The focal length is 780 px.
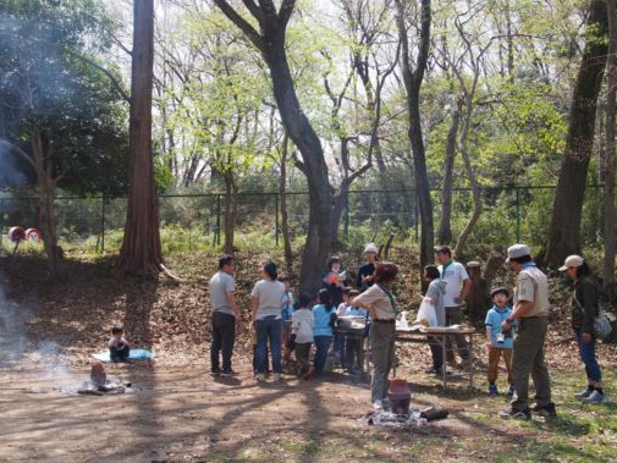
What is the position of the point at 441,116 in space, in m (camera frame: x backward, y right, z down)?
(-25.93, 4.43, -3.82)

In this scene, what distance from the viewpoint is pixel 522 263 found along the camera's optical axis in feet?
27.0

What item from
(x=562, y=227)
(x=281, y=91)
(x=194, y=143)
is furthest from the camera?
(x=194, y=143)

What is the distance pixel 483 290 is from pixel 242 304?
209 inches

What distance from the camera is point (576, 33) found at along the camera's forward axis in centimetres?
1684

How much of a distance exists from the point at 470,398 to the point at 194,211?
1902 centimetres

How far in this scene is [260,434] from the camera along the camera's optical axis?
7815 millimetres

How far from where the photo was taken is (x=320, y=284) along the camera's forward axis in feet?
47.8

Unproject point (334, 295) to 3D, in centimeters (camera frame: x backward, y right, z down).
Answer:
(-1249, 41, 102)

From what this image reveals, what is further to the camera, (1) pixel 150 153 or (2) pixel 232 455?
(1) pixel 150 153

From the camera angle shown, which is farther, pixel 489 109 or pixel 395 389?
pixel 489 109

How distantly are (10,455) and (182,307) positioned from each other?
10.1 meters

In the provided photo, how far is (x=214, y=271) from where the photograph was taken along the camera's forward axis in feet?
63.9

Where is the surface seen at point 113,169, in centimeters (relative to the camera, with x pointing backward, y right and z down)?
(-2089, -521, -166)

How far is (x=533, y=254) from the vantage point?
18.3m

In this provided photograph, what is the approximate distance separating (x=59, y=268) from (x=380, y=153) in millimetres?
15313

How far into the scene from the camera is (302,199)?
27119 mm

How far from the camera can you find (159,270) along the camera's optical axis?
18.9 meters

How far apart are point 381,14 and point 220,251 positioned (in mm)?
7614

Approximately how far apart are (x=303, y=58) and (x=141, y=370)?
34.4ft

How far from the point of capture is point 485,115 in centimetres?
2317

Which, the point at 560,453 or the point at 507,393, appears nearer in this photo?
the point at 560,453

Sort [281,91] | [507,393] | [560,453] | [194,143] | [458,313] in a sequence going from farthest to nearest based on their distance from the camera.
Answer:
[194,143]
[281,91]
[458,313]
[507,393]
[560,453]
